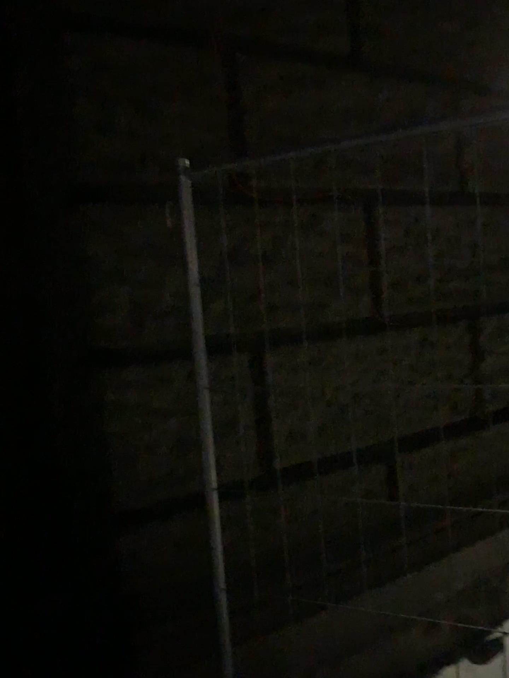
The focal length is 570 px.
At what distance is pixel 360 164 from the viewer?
223 centimetres

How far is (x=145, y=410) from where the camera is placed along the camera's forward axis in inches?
70.7

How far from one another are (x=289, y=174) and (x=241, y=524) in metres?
1.26

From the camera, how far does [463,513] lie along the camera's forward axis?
8.40 feet

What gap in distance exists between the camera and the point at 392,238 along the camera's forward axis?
232 centimetres

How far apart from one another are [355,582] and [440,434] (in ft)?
2.46

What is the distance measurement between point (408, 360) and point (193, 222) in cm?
109

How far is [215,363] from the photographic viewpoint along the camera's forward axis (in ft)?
6.33

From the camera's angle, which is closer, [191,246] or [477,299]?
[191,246]

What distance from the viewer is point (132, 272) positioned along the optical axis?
177 cm

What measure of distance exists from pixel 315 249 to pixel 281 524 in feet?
3.35

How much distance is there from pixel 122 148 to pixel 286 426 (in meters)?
1.10

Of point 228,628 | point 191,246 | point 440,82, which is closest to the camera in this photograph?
point 191,246

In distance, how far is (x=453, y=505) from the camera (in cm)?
254

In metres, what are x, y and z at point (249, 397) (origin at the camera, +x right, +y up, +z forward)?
(-0.01, -0.23, 2.00)

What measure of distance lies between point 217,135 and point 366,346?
0.98 metres

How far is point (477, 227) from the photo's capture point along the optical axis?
2613mm

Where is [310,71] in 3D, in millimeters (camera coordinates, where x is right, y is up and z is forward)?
(212, 972, 2113)

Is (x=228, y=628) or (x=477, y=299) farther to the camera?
(x=477, y=299)

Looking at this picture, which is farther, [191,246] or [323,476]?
[323,476]

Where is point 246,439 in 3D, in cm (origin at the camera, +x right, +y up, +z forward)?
(-2, -38, 201)

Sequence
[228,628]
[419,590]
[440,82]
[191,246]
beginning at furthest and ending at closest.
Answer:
[440,82], [419,590], [228,628], [191,246]

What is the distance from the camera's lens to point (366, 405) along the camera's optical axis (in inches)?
88.7
